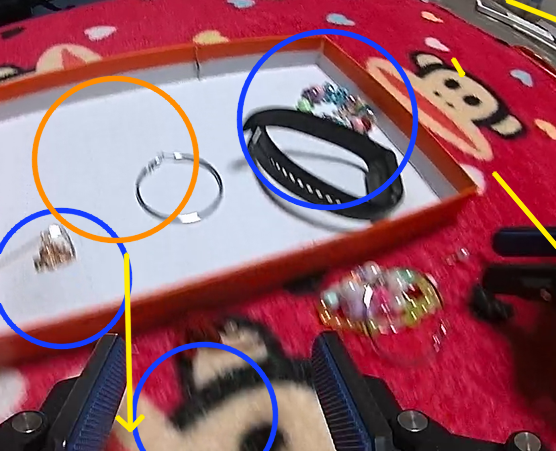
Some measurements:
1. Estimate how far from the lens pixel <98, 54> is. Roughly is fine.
approx. 32 centimetres
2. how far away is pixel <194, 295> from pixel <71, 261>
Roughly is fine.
approx. 7 centimetres
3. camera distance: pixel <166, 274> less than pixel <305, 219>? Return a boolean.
true
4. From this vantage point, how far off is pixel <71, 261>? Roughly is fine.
approx. 19 centimetres
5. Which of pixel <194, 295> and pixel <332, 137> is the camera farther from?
pixel <332, 137>
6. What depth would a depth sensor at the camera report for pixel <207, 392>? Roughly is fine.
approx. 16 centimetres
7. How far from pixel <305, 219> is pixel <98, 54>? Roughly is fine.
approx. 24 centimetres
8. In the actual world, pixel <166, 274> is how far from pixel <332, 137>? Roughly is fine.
approx. 13 centimetres
